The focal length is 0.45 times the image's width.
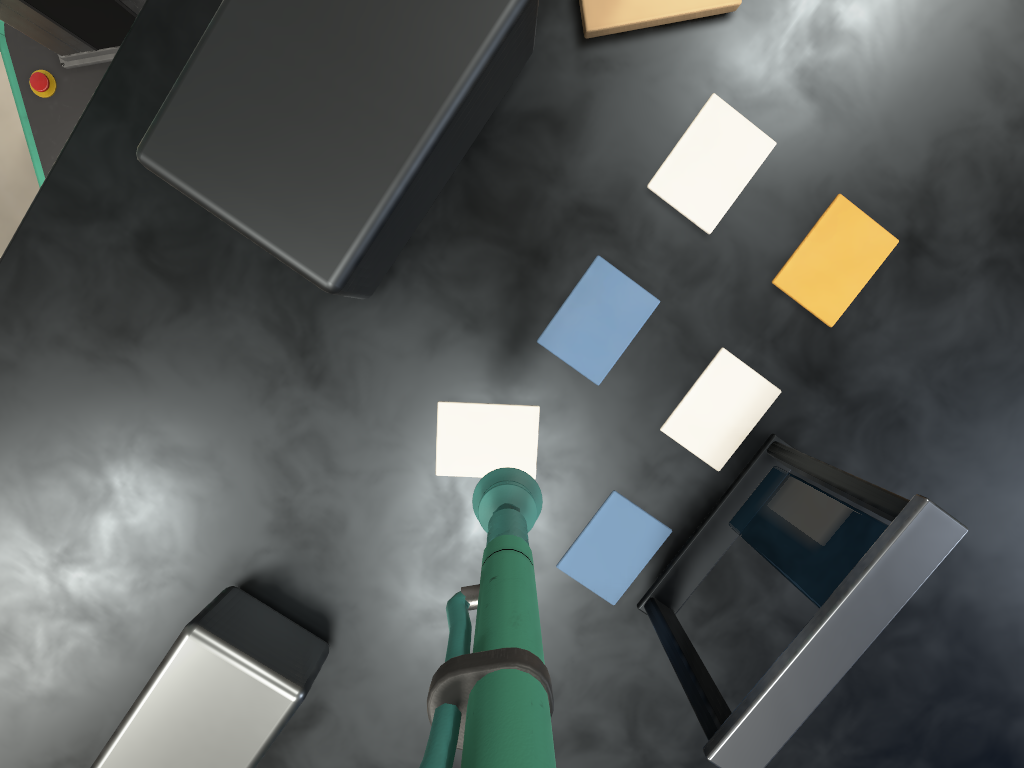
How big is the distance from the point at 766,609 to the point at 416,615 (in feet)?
0.959

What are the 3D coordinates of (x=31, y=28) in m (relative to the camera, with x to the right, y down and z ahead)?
(-0.788, -0.583, 0.786)

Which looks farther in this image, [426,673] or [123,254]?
[426,673]

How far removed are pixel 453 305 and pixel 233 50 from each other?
0.194 m

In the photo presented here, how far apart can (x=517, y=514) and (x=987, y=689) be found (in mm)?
508

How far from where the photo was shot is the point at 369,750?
1.357ft

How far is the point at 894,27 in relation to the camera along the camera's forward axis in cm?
34.4

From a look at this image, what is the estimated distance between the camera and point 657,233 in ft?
1.183

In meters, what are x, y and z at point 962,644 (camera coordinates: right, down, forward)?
(0.383, 0.221, 0.407)

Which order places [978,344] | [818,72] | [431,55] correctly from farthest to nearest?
[978,344] > [818,72] > [431,55]

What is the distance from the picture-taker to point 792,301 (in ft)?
1.209

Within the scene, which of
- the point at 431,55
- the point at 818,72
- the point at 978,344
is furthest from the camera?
the point at 978,344

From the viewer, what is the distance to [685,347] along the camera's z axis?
37.2 cm

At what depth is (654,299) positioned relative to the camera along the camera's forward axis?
36.4cm

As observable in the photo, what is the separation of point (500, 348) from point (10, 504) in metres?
0.410

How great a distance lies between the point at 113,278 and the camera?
360mm

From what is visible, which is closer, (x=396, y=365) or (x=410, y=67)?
(x=410, y=67)

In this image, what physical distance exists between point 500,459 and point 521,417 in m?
0.038

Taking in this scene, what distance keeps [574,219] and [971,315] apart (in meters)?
0.317

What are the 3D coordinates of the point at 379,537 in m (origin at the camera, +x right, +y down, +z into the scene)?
(-0.107, 0.125, 0.389)

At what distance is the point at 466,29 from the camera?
267 millimetres

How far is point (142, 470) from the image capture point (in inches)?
14.94

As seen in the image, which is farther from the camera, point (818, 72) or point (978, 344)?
point (978, 344)
